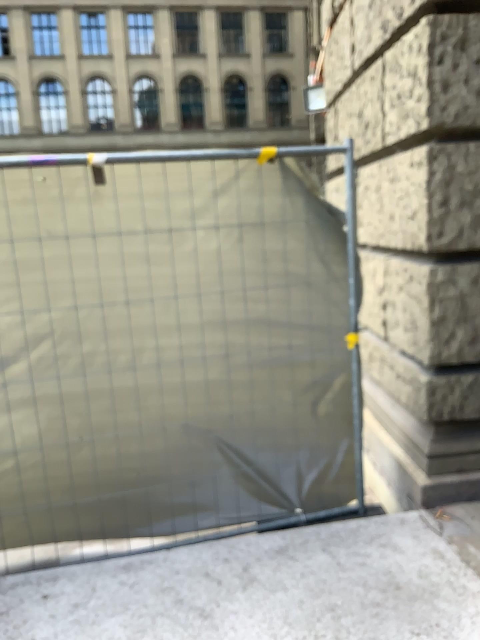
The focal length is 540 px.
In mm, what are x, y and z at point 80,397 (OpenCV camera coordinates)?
(-827, 408, 2789)

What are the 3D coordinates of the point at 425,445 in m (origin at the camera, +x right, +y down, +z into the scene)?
(0.86, 0.59, 2.54)

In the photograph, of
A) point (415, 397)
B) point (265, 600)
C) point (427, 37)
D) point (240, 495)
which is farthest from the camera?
point (240, 495)

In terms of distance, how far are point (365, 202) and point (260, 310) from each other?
94 cm

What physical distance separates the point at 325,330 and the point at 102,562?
147 cm

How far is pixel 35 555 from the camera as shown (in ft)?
7.95

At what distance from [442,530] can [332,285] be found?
3.91 ft

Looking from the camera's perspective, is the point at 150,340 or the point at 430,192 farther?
the point at 150,340

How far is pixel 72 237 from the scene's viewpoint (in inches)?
97.2

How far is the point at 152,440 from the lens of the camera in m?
2.89

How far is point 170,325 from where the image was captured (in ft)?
8.99

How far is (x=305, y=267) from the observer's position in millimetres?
2645

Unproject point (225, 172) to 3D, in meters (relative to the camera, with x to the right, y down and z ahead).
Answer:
(-0.07, -0.65, 2.43)

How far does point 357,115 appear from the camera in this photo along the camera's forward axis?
10.4 ft

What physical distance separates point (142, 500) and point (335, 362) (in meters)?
1.25

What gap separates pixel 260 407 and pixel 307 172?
1230mm

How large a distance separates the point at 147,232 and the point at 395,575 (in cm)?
177

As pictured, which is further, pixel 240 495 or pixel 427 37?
pixel 240 495

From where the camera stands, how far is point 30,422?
2744 mm

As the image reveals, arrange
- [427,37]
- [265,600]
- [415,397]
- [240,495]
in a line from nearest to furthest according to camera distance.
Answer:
[265,600] → [427,37] → [415,397] → [240,495]

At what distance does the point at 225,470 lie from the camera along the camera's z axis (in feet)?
9.27

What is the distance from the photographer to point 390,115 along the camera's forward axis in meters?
2.60
